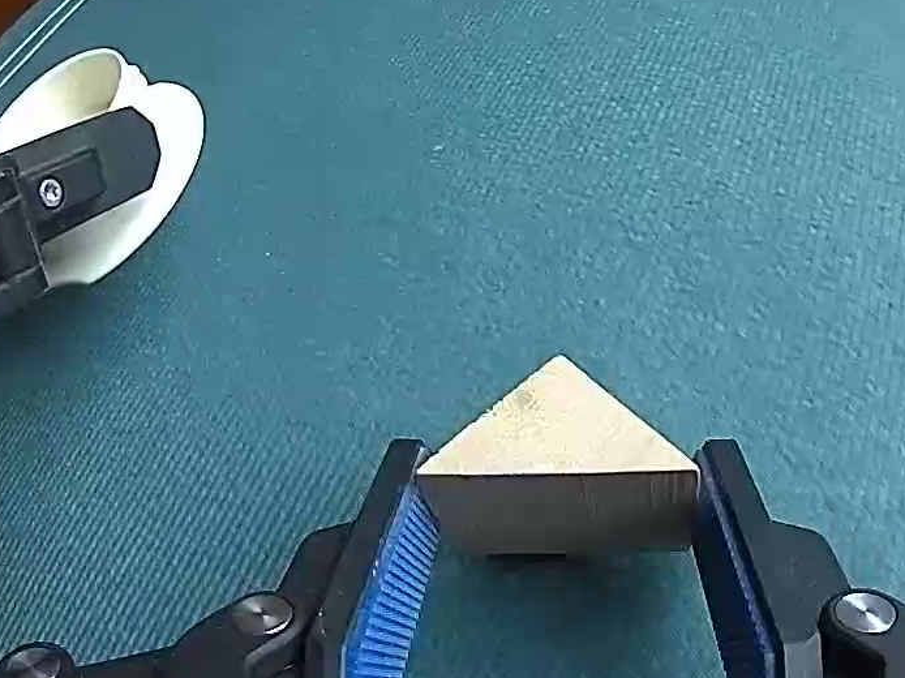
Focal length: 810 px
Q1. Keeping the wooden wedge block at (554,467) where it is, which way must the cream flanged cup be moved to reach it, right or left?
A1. right

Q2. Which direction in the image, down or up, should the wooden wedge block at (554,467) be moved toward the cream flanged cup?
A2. up

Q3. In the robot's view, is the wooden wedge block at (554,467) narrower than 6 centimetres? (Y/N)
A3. Y

